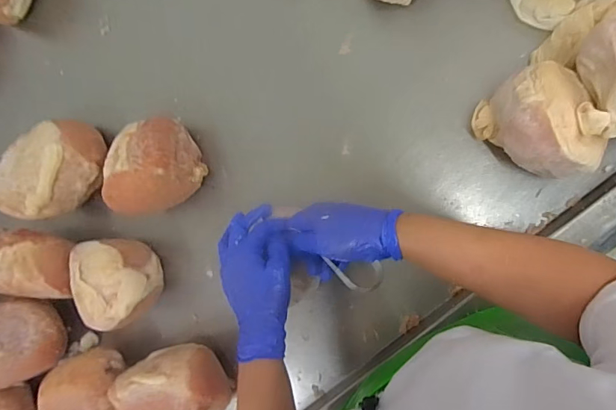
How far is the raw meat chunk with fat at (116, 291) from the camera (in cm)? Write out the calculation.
Edges: (69, 283), (164, 283)
Real size ≈ 13.4 cm
Size in the image = 164 − 69 = 95 px
Focal length ≈ 420 px
Depth = focal length × real size ÷ size in the image = 420 × 13.4 ÷ 95 = 59.2 cm
